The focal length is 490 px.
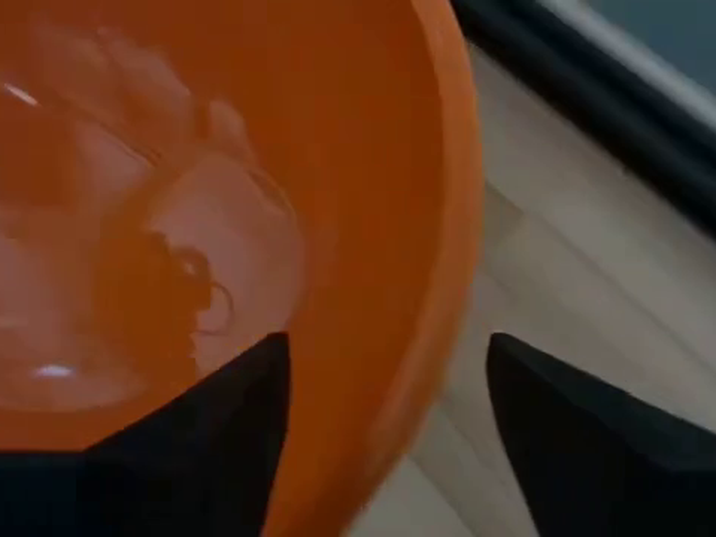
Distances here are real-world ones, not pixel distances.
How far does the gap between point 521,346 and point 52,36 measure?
0.625ft

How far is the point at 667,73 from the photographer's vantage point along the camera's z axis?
0.549 ft

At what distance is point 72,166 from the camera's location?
7.23 inches

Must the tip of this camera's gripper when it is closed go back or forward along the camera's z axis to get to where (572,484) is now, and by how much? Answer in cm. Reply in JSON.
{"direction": "back", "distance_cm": 3.5}

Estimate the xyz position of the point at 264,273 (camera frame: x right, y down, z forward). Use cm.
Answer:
(-3.2, 0.2, 16.6)

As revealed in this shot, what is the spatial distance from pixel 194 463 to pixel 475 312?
0.134 meters

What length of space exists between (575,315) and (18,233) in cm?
20.8

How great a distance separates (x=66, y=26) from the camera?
16.9 cm

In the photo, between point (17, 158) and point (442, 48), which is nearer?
point (442, 48)

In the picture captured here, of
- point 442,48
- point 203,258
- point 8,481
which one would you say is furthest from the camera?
point 203,258

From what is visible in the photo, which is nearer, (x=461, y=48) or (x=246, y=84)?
(x=461, y=48)

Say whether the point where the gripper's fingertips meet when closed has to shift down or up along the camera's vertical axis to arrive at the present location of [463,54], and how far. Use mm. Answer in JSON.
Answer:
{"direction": "up", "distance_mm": 63}

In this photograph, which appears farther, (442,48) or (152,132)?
(152,132)

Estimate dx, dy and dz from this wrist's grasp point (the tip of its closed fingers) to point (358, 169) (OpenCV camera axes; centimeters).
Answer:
(-0.7, -4.7, 3.0)

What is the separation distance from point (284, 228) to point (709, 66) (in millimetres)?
156

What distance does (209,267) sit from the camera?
171 millimetres

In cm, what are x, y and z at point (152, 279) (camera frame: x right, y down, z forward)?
(-7.5, 0.4, 17.6)

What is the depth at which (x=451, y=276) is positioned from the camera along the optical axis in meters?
0.094

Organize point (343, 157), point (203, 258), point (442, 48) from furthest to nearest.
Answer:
point (203, 258), point (343, 157), point (442, 48)

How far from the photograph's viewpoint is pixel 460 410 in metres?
0.169

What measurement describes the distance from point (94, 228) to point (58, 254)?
17 millimetres

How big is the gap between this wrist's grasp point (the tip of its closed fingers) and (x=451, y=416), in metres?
0.073

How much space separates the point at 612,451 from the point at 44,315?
18.8cm

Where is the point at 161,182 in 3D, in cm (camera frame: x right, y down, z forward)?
(-7.4, -3.2, 17.9)

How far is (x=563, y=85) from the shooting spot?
7.08 inches

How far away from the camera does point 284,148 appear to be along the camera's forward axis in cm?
16.3

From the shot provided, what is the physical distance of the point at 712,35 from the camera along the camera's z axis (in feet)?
0.572
